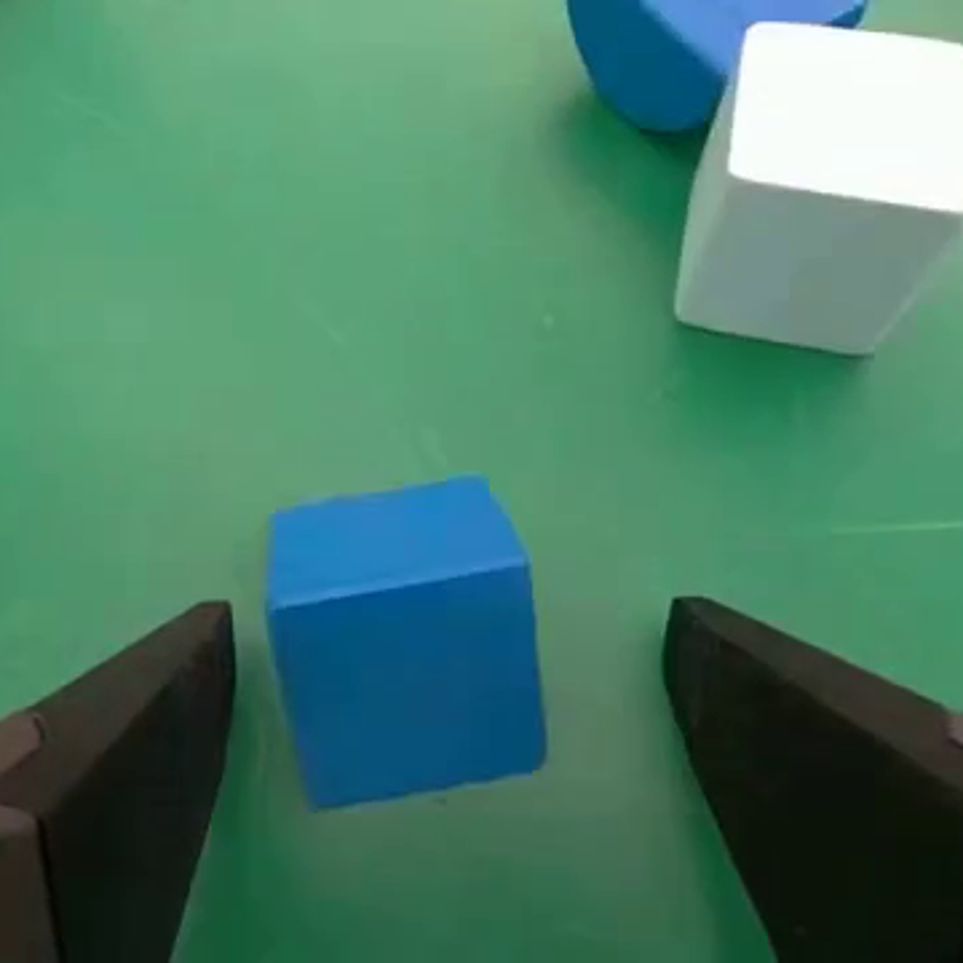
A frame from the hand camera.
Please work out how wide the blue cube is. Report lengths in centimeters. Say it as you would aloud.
Three centimetres.
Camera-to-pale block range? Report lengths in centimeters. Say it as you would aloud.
Ten centimetres.
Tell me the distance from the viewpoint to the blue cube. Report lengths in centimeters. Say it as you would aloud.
Nine centimetres.
